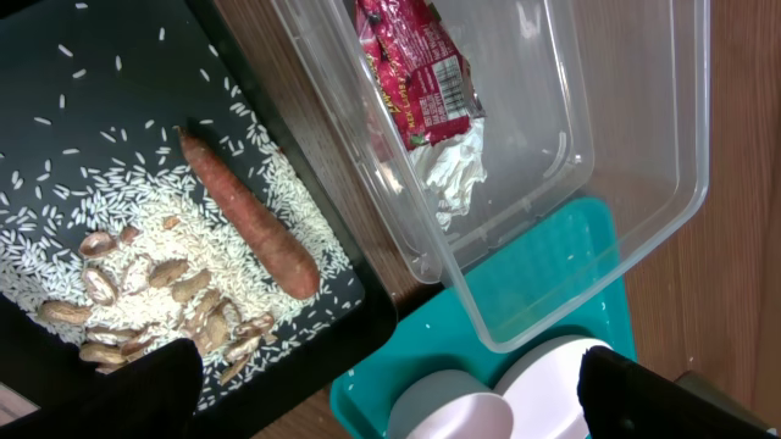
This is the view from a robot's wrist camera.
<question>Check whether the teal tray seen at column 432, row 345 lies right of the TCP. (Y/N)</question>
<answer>Y</answer>
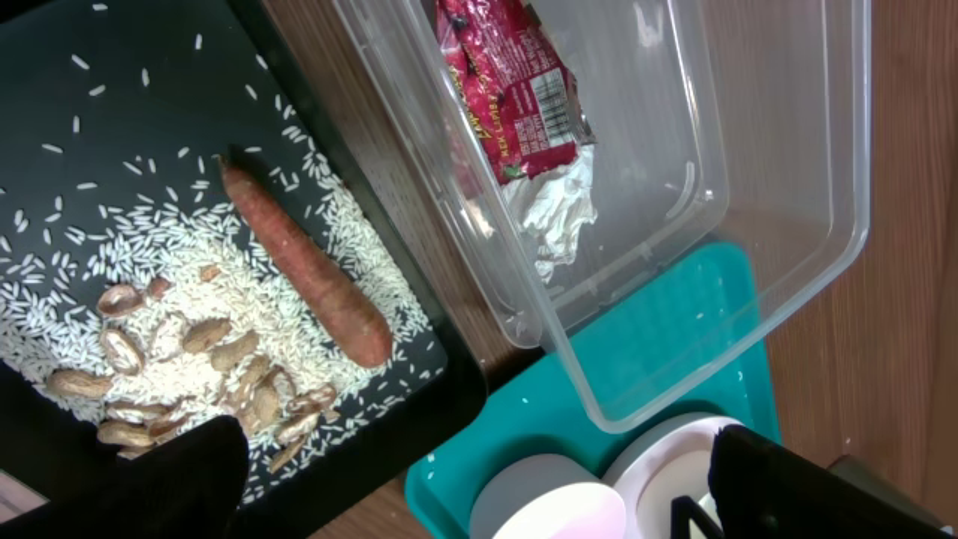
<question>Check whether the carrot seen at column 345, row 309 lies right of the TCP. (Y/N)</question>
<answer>N</answer>
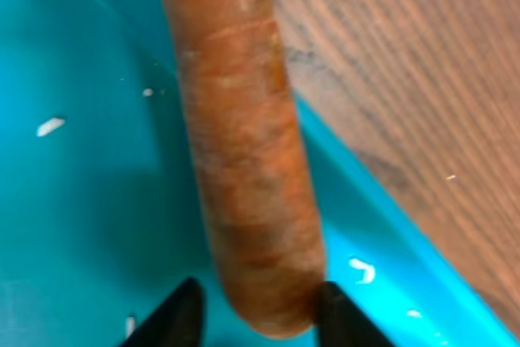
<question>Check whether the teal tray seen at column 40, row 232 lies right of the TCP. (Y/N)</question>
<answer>N</answer>
